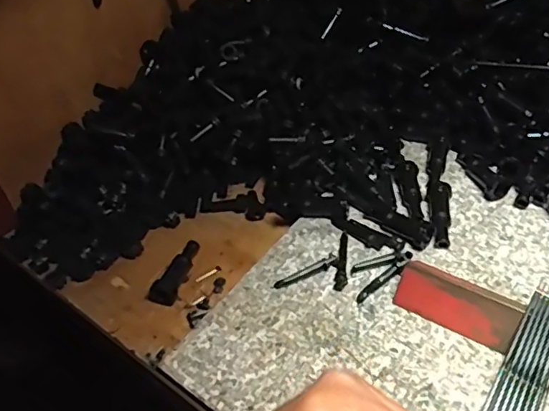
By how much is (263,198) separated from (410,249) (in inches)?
7.33

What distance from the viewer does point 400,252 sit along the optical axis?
0.49m

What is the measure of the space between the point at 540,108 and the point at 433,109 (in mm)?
116

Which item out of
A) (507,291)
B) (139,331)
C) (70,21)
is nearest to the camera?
(507,291)

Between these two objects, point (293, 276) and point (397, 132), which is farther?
point (397, 132)

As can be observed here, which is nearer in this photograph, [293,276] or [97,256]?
[293,276]

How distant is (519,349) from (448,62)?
1.188 ft

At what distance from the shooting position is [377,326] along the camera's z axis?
45.6cm

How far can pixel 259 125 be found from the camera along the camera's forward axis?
0.60 m

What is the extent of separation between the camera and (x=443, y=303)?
44.9cm

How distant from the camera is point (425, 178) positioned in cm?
57.2

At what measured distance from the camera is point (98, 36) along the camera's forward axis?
0.61m

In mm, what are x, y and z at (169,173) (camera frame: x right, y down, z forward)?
(-113, -37, 613)

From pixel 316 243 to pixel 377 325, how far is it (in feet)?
0.34

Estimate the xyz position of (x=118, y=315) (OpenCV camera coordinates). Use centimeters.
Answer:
(-13.9, 9.6, 52.7)

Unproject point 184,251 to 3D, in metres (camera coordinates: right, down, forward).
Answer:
(-0.087, 0.043, 0.560)

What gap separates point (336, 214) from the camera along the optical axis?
535mm

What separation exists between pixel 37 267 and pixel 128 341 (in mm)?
137

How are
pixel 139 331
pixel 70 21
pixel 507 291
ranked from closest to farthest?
pixel 507 291, pixel 139 331, pixel 70 21

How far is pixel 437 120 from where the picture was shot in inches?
23.90

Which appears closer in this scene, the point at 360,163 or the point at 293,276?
the point at 293,276

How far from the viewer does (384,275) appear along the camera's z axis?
1.594ft

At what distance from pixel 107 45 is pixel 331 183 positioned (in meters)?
0.30
